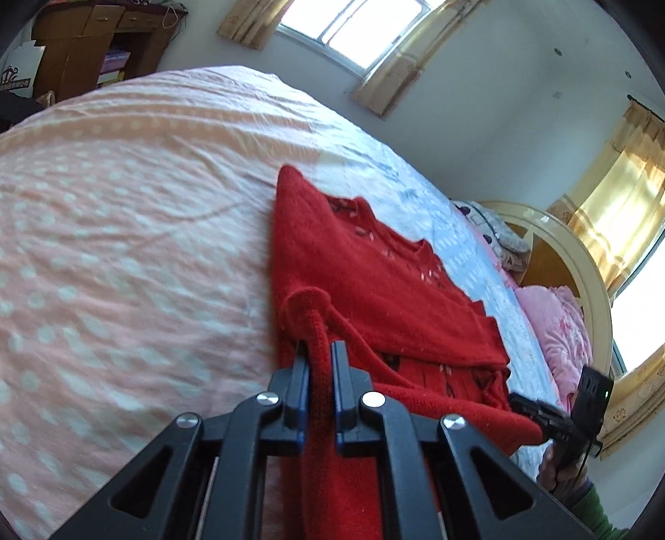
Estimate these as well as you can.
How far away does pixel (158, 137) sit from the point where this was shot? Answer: Approx. 0.179 meters.
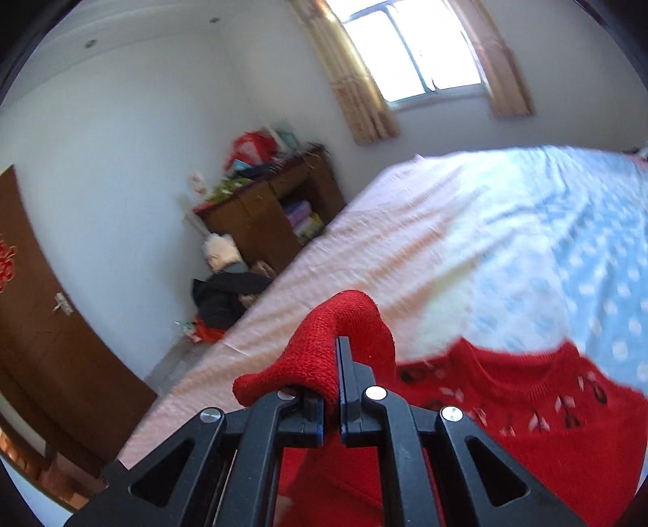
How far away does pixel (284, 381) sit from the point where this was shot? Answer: Approx. 0.084 meters.
